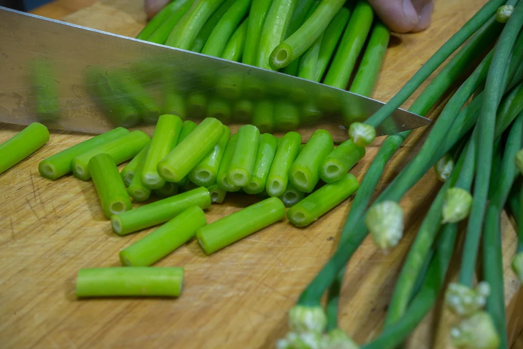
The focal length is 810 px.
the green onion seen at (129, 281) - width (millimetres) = 9
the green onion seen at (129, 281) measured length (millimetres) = 35
